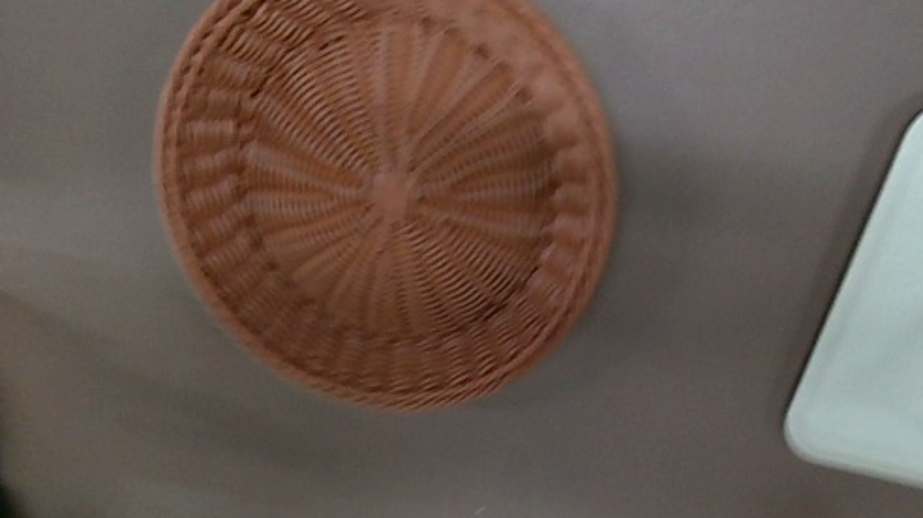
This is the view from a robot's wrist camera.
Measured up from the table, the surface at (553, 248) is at 2.2cm.
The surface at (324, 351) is 3.6cm above the table.
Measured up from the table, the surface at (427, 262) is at 1.7cm.
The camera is 49.5cm above the table.
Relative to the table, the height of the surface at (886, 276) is 0.0cm.
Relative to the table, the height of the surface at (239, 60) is 3.2cm.
